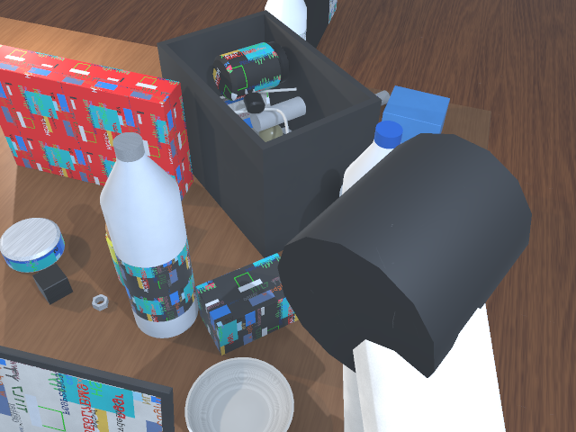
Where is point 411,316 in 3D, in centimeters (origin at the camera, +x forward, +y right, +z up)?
(28.8, 6.0, -4.8)

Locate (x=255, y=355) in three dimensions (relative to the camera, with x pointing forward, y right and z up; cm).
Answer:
(81.5, -4.4, -18.8)

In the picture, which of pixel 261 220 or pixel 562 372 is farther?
pixel 562 372

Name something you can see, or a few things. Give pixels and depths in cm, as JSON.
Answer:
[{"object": "box", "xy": [416, 112], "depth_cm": 107.3}, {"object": "charger", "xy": [254, 102], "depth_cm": 91.2}, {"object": "cylinder", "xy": [275, 117], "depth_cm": 94.5}, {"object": "jar", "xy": [250, 69], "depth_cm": 93.5}]

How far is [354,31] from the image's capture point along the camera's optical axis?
2.57m

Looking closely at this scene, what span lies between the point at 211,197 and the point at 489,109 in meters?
1.52

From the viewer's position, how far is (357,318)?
322mm

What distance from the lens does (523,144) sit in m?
2.07

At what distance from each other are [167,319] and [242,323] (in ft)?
0.33

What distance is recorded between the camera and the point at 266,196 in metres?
0.83

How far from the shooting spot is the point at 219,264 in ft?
3.02

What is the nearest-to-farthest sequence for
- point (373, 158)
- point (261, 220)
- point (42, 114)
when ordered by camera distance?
point (373, 158)
point (261, 220)
point (42, 114)

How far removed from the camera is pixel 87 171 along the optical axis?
1.02 meters

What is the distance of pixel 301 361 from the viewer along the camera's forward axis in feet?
2.65

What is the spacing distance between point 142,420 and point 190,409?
148 millimetres

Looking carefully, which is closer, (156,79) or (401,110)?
(156,79)

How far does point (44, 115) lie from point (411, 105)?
618 mm

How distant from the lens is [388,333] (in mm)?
310
